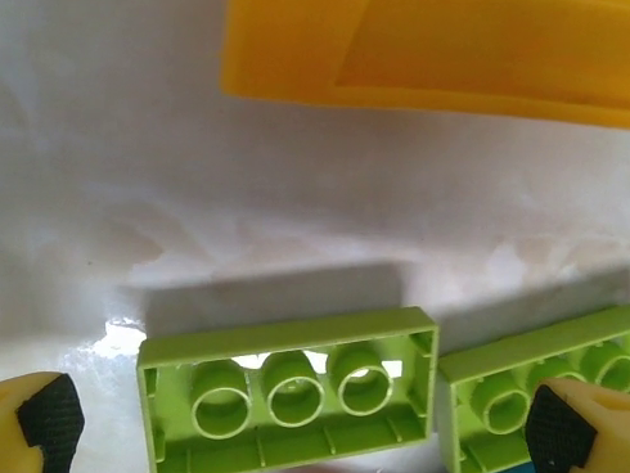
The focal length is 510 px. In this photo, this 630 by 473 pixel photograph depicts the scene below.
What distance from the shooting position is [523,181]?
0.401 feet

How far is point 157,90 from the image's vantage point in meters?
0.095

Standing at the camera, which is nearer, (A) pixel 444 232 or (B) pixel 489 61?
(B) pixel 489 61

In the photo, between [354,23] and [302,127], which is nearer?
[354,23]

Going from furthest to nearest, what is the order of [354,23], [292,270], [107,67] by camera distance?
[292,270], [107,67], [354,23]

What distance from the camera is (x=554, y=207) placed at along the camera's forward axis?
127mm

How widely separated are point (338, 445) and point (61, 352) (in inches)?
2.56

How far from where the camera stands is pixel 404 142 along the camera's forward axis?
0.111 m

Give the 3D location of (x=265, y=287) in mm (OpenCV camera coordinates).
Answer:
(-11, 11, 114)

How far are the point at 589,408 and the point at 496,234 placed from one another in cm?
5.3

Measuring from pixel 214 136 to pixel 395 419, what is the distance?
0.257 feet

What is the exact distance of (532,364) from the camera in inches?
5.15

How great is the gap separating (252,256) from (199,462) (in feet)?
0.152

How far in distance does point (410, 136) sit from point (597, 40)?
0.047 meters

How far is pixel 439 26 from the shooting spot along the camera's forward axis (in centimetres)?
6.4

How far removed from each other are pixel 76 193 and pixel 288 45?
2.31 inches

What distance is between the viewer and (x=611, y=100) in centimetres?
8.0

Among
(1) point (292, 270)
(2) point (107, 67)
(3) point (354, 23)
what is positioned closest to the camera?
(3) point (354, 23)

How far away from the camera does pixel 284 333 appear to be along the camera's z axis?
0.111m

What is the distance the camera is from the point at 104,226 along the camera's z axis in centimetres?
10.1

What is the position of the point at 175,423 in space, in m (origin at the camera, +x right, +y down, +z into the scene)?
(-0.030, 0.040, 0.110)

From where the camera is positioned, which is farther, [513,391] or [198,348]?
[513,391]

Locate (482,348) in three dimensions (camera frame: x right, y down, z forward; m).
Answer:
(0.042, 0.028, 0.130)
